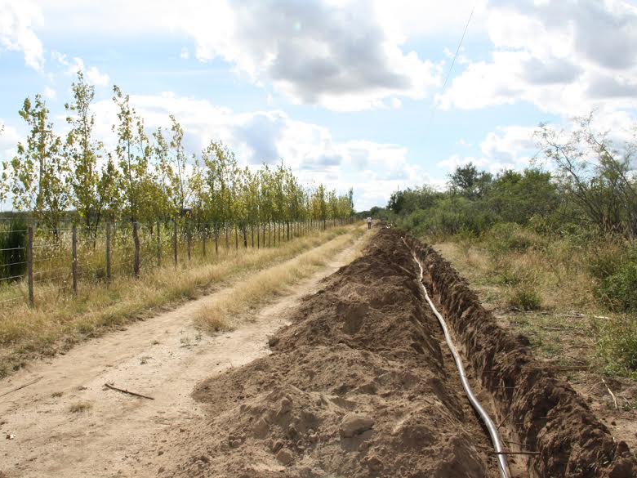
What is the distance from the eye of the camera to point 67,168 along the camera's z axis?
13922mm

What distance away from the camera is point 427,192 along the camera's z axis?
59.4m

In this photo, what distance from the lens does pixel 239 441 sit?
4.31 metres

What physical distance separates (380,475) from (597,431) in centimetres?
180

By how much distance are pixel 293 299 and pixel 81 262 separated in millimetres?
5335

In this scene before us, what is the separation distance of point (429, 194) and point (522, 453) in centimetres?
5495

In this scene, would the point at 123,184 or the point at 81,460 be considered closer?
the point at 81,460

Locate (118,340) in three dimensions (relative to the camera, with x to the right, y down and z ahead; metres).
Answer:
(-3.39, 1.71, 8.96)

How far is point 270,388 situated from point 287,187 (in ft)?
107

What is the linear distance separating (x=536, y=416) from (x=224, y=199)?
22063 millimetres

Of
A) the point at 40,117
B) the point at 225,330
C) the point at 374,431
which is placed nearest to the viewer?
the point at 374,431

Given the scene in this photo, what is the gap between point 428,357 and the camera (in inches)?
281

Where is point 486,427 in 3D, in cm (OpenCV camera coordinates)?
(179, 202, 568)

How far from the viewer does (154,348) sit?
8525 mm

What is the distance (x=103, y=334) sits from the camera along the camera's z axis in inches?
363

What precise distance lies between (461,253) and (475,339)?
12.7 m

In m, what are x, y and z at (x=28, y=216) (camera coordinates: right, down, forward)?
(-8.02, -0.61, 14.64)

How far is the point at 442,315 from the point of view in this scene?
12.0 meters

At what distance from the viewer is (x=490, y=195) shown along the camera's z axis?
29.9 meters

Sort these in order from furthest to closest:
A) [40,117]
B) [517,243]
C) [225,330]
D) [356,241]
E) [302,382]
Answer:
[356,241] > [517,243] > [40,117] > [225,330] > [302,382]

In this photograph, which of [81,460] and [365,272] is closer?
[81,460]

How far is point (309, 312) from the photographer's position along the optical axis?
413 inches

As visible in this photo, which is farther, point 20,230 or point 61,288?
point 20,230
